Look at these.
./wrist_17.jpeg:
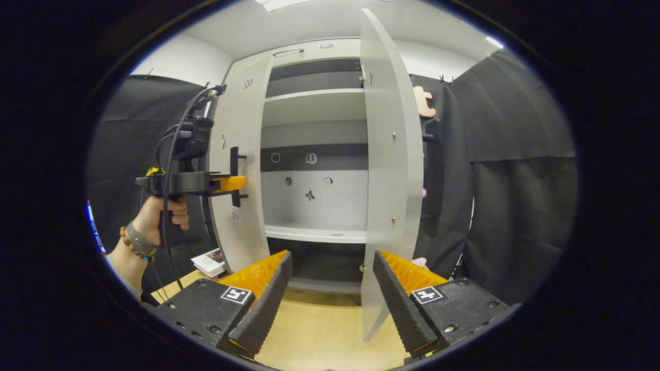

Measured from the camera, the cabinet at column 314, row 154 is 0.650 m away.
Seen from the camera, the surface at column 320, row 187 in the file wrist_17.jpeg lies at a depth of 0.662 m.
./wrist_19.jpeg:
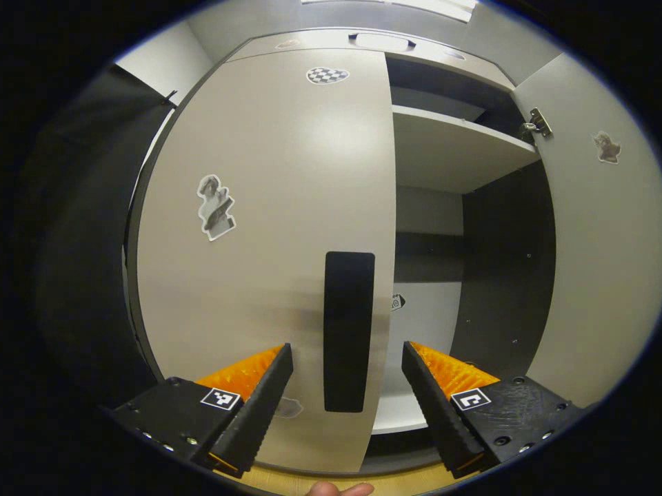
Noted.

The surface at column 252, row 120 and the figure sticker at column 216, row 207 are 0.102 m apart.
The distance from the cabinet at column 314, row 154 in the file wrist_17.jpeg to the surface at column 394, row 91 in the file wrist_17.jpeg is 0.542 m.
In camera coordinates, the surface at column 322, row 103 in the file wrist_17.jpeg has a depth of 0.438 m.
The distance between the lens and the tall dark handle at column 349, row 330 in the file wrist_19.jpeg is 0.127 m.
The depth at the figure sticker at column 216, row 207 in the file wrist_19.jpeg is 0.165 m.
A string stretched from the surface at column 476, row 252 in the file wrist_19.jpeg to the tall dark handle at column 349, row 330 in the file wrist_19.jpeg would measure 0.402 m.
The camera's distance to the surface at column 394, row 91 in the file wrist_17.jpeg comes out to 0.126 m.
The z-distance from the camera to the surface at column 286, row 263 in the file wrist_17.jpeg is 0.131 m.
